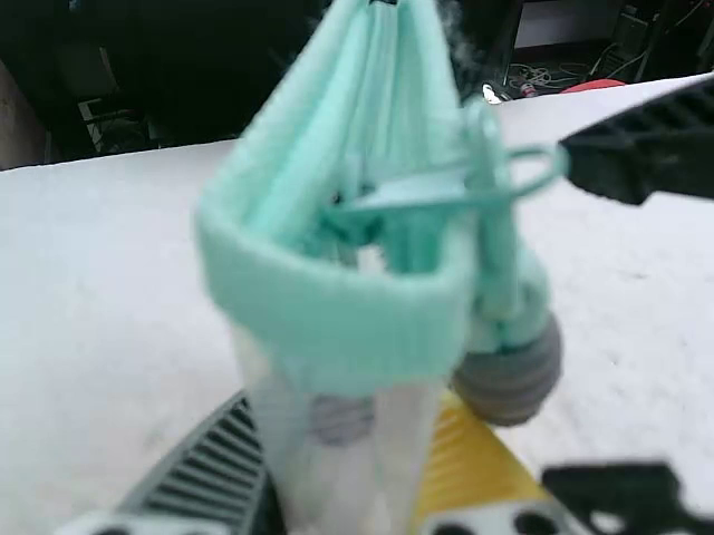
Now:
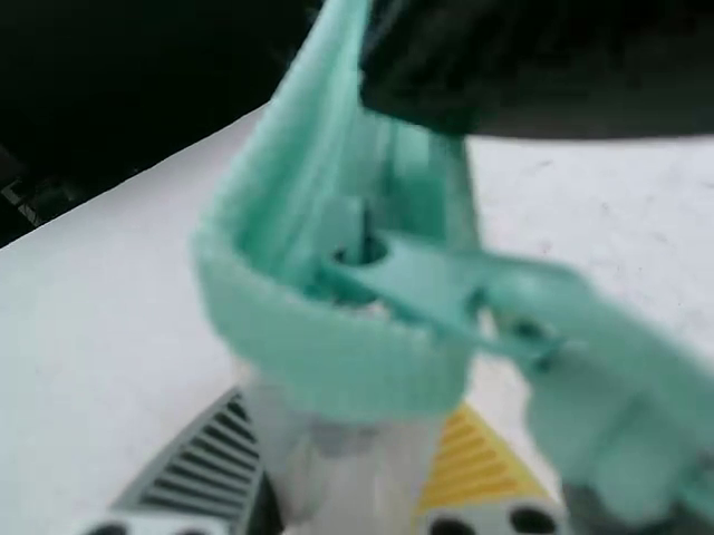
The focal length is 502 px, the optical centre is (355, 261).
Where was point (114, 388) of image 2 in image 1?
[141, 313]
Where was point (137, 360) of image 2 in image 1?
[173, 295]
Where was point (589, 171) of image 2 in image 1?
[678, 285]
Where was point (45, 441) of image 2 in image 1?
[56, 338]
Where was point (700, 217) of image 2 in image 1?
out of view
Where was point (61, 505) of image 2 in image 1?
[53, 408]
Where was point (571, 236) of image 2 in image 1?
[643, 343]
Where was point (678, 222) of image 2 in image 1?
out of view
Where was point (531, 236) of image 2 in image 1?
[602, 327]
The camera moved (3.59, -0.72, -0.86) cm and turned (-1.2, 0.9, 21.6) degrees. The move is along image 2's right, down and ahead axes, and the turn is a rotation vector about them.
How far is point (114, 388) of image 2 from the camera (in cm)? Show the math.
Match in image 1: (141, 313)
Lens distortion: small
With the camera's turn undone = (141, 313) rotated by (1.2, -0.9, -21.6) degrees = (165, 380)
Disparity in x = 165 − 114 = 51 px
Pixels from centre = 165 − 355 = -190 px
Depth = (focal length × move right − pixels from centre × move ahead) / disparity = (502 × 3.59 − (-190) × (-0.86)) / 51 = (1802.18 − 163.4) / 51 = 1638.78 / 51 = 32.1 cm
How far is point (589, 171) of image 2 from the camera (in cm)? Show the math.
Match in image 1: (678, 285)
Lens distortion: small
With the camera's turn undone = (678, 285) rotated by (1.2, -0.9, -21.6) degrees = (652, 156)
Disparity in x = 652 − 589 = 63 px
Pixels from centre = 652 − 355 = 297 px
Depth = (focal length × move right − pixels from centre × move ahead) / disparity = (502 × 3.59 − 297 × (-0.86)) / 63 = (1802.18 − (-255.42)) / 63 = 2057.6 / 63 = 32.7 cm
